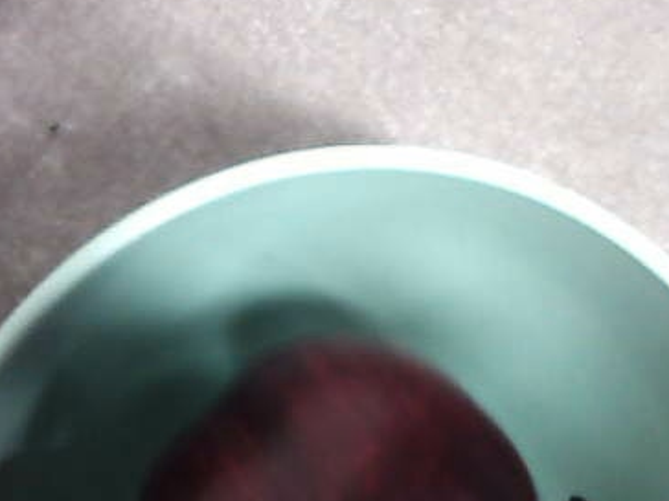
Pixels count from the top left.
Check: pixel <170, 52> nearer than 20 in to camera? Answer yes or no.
yes
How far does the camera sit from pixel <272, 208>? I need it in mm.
Approximately 118 mm.
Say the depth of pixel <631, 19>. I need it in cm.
The depth is 18.7 cm.
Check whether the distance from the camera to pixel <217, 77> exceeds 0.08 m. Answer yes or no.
yes
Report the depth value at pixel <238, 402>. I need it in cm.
Around 11.1 cm.
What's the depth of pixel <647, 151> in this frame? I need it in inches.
Roughly 7.2 in.
